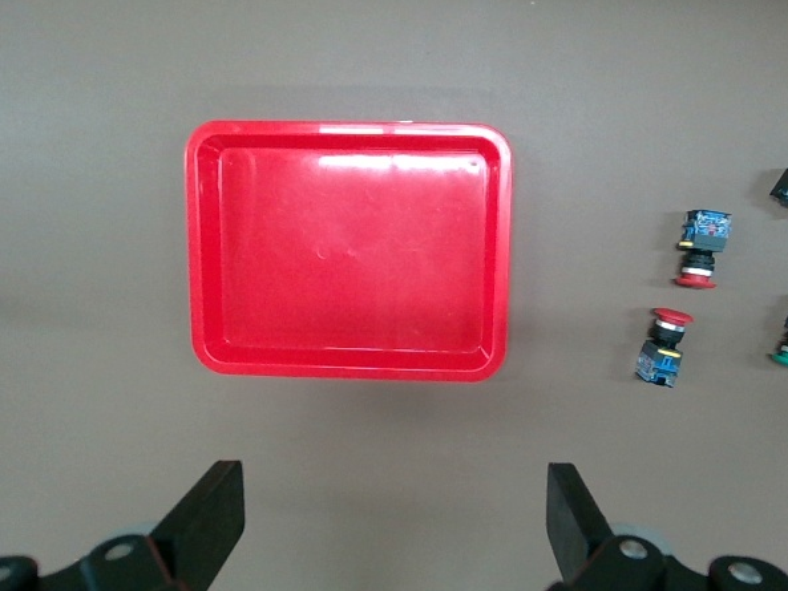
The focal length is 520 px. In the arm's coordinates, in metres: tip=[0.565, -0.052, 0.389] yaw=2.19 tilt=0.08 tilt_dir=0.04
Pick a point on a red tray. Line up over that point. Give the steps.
Red tray: pixel (348, 134)
Where the gripper would land: (435, 280)
Offset right in the image ≈ -0.085 m
Offset up in the image ≈ 0.154 m
Image right, in the arm's axes = (cos(yaw), sin(yaw)) = (cos(2.19), sin(2.19)) = (-0.580, 0.814)
Image up, in the arm's axes = (-sin(yaw), cos(yaw)) = (-0.814, -0.580)
Move = offset right · image right + offset up · image up = -0.085 · (-0.580, 0.814) + 0.154 · (-0.814, -0.580) = (-0.076, -0.159) m
New position = tip + move = (0.565, -0.052) + (-0.076, -0.159) = (0.489, -0.211) m
Length of the move = √((-0.076)² + (-0.159)²) = 0.176 m
Lined up before moving (within 0.02 m)? 0.176 ≥ 0.02, so no
